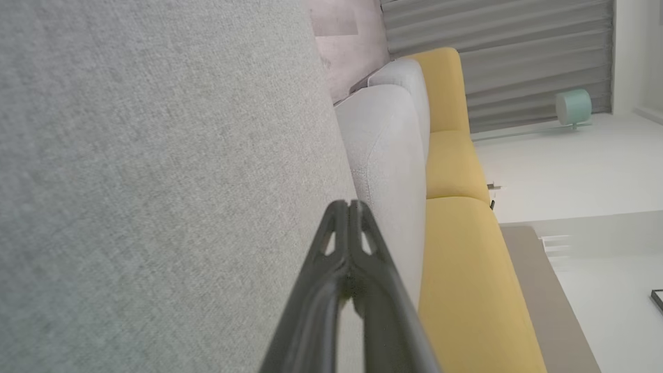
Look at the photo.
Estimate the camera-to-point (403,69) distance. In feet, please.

6.8 ft

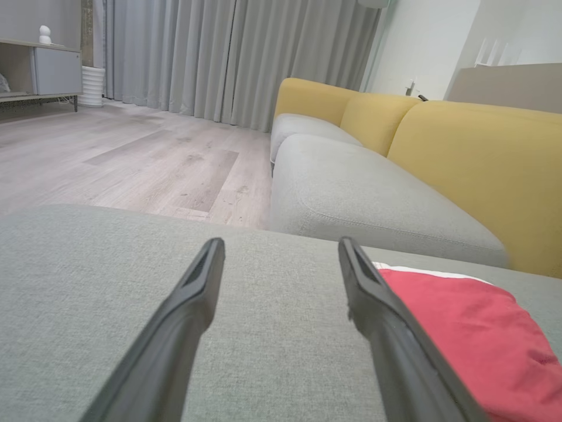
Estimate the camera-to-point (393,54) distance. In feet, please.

8.6 ft

